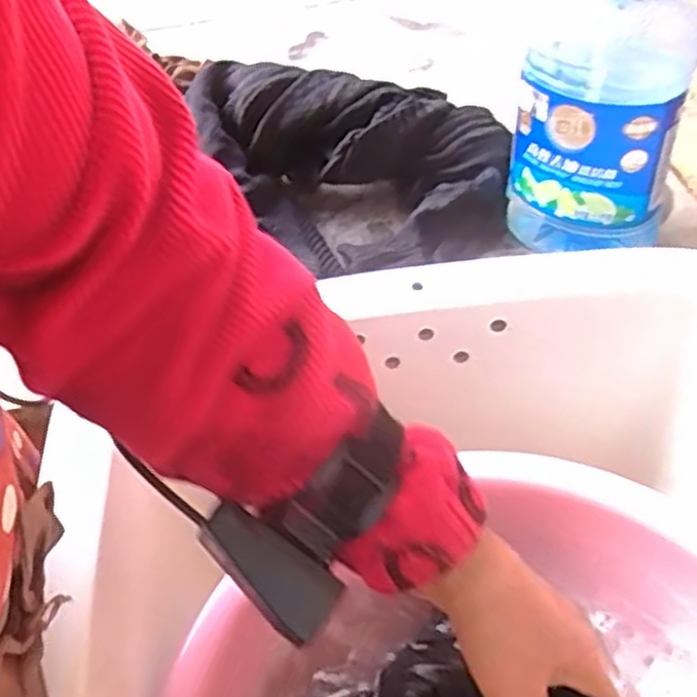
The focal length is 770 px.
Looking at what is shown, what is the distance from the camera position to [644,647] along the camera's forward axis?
46.8cm

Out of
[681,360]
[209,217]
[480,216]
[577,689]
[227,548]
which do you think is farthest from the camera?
[480,216]

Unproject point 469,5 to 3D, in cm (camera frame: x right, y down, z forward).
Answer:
(16.2, -45.9, 100.9)

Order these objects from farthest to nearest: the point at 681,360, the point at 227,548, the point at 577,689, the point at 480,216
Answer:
the point at 480,216
the point at 681,360
the point at 577,689
the point at 227,548

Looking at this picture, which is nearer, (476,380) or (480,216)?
(476,380)

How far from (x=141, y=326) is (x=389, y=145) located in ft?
1.242

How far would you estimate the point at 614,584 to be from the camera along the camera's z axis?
0.480 m

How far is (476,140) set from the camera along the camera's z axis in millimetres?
622

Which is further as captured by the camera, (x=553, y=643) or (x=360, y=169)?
(x=360, y=169)

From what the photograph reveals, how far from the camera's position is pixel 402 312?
0.506 m

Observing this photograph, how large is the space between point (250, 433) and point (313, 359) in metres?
0.041

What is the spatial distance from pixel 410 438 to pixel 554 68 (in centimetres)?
29.4

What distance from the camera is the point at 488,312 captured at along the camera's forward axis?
1.642 feet

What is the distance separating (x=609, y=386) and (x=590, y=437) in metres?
0.039

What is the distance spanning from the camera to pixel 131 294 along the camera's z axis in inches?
11.62

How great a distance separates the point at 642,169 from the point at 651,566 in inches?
10.29

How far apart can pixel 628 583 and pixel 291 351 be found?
27.9cm

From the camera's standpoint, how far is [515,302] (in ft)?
1.627

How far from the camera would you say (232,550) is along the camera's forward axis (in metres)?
0.348

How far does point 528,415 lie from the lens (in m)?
0.533

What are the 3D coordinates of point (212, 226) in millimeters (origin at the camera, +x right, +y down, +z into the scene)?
(-54, -48, 297)

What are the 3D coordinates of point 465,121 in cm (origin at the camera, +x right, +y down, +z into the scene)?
(9.5, -18.6, 62.3)

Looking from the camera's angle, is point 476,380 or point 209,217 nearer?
point 209,217
